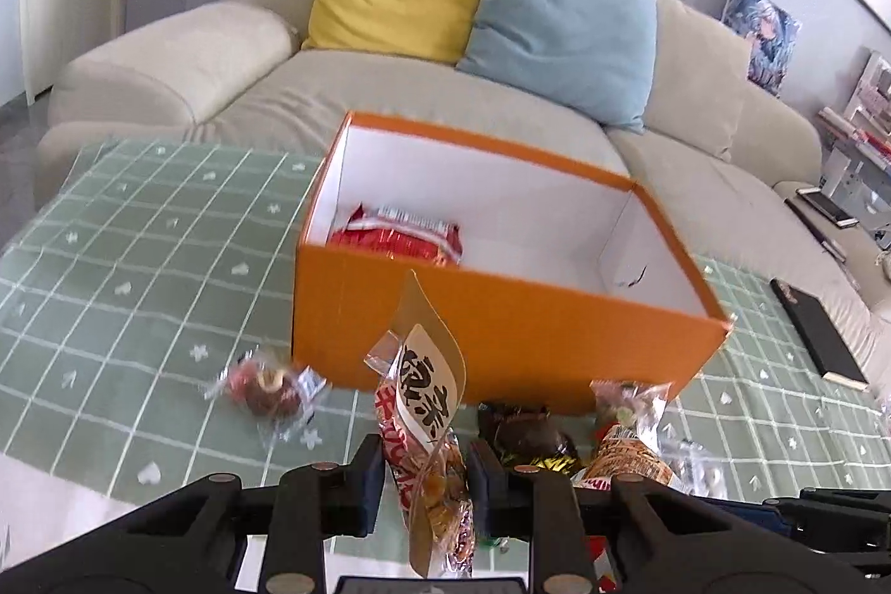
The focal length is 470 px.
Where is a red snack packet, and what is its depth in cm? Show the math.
Position in the image: (397, 237)
Opposite edges: (344, 222), (462, 248)
Apparent span = √((462 − 344)² + (248 − 222)²) = 121 px
Real span ≈ 11.3 cm
Depth = focal length × real span ÷ apparent span = 470 × 11.3 ÷ 121 = 43.9 cm
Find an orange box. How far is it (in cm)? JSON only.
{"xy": [492, 319], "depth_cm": 27.4}
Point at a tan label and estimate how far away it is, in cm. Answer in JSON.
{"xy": [429, 395], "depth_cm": 14.4}
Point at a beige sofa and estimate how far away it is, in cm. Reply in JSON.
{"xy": [188, 73], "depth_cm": 59.7}
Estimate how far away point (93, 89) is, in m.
0.526
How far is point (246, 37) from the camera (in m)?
0.766
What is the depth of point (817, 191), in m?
1.109
